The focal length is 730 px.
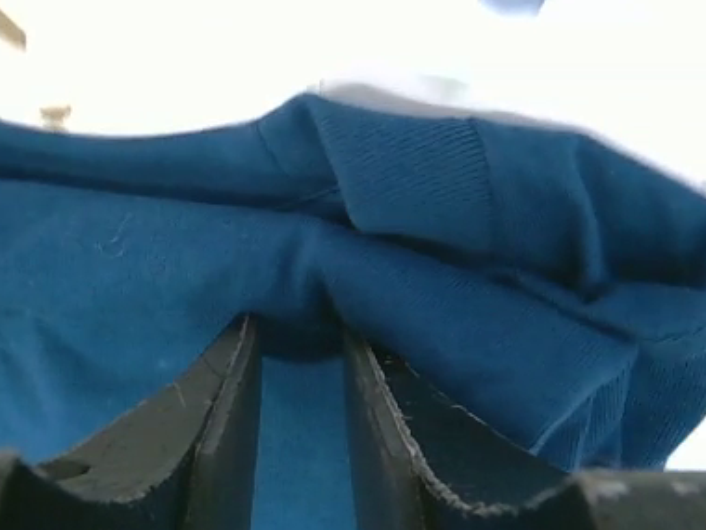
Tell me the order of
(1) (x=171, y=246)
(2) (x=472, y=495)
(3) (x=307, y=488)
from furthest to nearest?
(3) (x=307, y=488) → (1) (x=171, y=246) → (2) (x=472, y=495)

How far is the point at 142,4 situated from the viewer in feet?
0.44

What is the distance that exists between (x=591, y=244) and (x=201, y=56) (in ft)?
0.26

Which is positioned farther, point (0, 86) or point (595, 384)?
point (0, 86)

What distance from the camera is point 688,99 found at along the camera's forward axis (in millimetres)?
114

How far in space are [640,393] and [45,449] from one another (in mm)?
142

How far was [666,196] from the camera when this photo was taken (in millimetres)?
119

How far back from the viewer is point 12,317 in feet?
0.55

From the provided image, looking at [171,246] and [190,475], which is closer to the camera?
[190,475]

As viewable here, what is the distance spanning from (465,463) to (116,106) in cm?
10.8

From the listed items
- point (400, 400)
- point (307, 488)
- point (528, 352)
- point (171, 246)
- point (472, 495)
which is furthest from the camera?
point (307, 488)

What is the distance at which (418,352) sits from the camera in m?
0.12

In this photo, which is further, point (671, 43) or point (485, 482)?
point (671, 43)

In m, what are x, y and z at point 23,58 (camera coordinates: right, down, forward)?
(-0.070, -0.044, 0.149)

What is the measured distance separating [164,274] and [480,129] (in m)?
0.07

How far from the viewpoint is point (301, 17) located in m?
0.13

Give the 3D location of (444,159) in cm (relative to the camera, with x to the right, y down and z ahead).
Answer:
(1.5, -1.7, 12.1)

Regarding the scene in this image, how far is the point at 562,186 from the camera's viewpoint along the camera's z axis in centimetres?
11.9

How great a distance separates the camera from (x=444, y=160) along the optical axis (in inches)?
4.78

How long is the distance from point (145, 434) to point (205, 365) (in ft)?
0.09

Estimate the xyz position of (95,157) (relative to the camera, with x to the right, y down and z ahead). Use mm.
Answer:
(-55, -23, 153)

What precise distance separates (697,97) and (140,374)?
125mm

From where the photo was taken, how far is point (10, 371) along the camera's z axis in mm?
181
